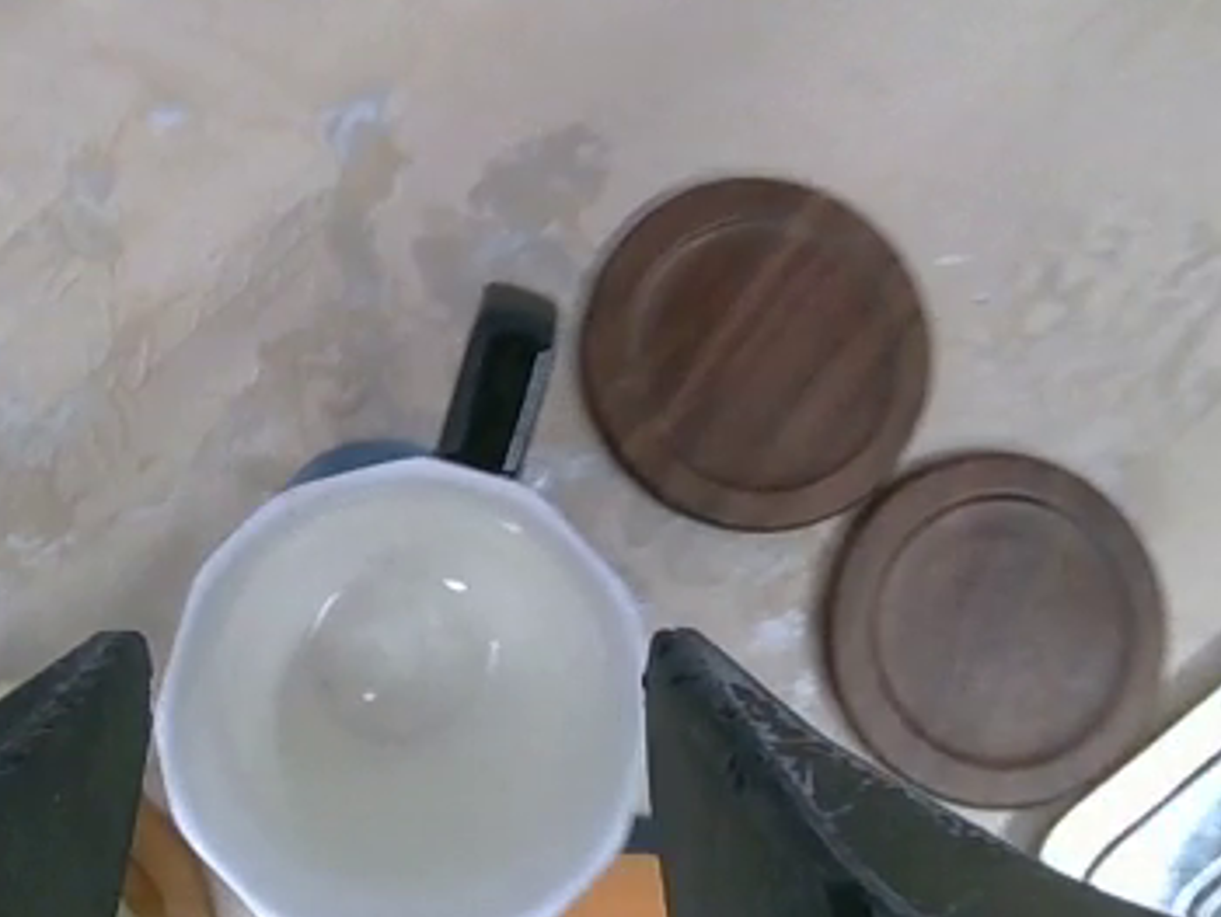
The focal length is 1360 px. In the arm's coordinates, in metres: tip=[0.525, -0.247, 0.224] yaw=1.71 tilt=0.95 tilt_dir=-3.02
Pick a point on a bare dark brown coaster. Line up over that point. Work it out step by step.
Bare dark brown coaster: pixel (751, 343)
Going straight down, the gripper lands at: (401, 638)
Offset right in the image ≈ 0.088 m
Offset up in the image ≈ 0.072 m
Image right, in the arm's axes = (cos(yaw), sin(yaw)) = (cos(1.71), sin(1.71)) = (-0.139, 0.990)
Image up, in the arm's axes = (-sin(yaw), cos(yaw)) = (-0.990, -0.139)
Move = offset right × image right + offset up × image up = 0.088 × (-0.139, 0.990) + 0.072 × (-0.990, -0.139) = (-0.084, 0.077) m
New position = tip + move = (0.525, -0.247) + (-0.084, 0.077) = (0.441, -0.170) m
Length of the move = √((-0.084)² + 0.077²) = 0.114 m
Lined up already (within 0.02 m)? 0.114 ≥ 0.02, so no
